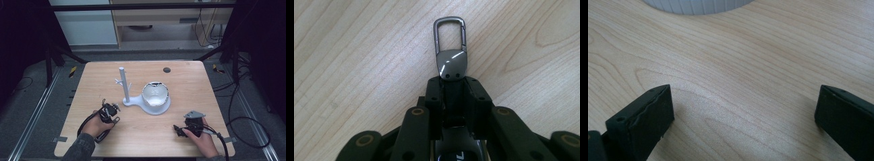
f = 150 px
Q: Measure the spot at pixel <343, 7> to the dark metal key fob clip at <450, 50>, straight line.
A: 8.4 cm
Q: Measure the spot at pixel <470, 80> to the spot at pixel <425, 54>, straight line.
A: 4.0 cm
Q: Measure the spot at pixel <317, 47> to the spot at pixel <357, 122>, straight line.
A: 6.5 cm
Q: Measure the spot at pixel <330, 75> to the spot at pixel <318, 104>, straight line.
A: 2.7 cm
Q: Depth-wise, the spot at pixel <317, 47> or the dark metal key fob clip at <450, 50>: which comes first?
A: The dark metal key fob clip at <450, 50>
